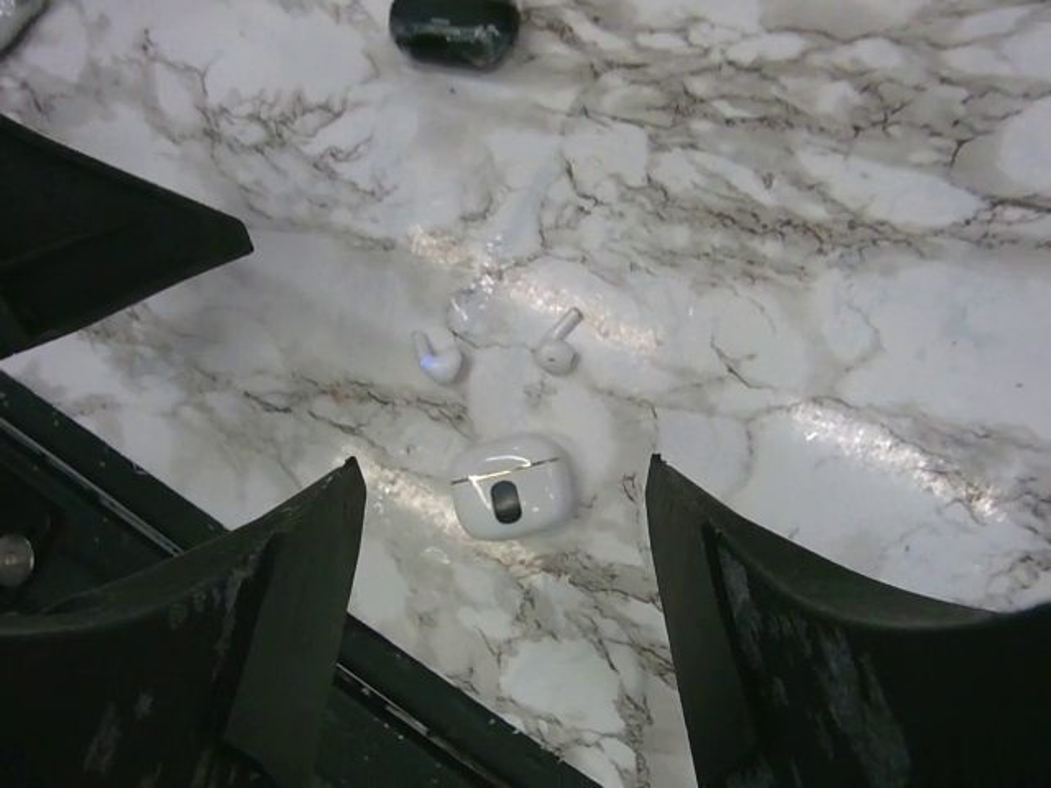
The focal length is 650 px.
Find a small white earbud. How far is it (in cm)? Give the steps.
Position in the image: (444, 365)
Edge pixels: (416, 352), (459, 369)
Size in the image = √((459 − 416)² + (369 − 352)²) = 46 px
Real size ≈ 2.3 cm
Distance from the camera = focal length × real size ÷ size in the image = 650 × 2.3 ÷ 46 = 32.5 cm
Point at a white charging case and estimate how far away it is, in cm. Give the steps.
Position in the image: (513, 485)
Edge pixels: (453, 500), (570, 474)
Size in the image = √((570 − 453)² + (500 − 474)²) = 120 px
Real size ≈ 5.4 cm
Distance from the camera = focal length × real size ÷ size in the image = 650 × 5.4 ÷ 120 = 29.3 cm
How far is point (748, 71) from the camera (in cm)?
29.5
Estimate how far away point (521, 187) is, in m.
0.316
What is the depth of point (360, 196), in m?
0.336
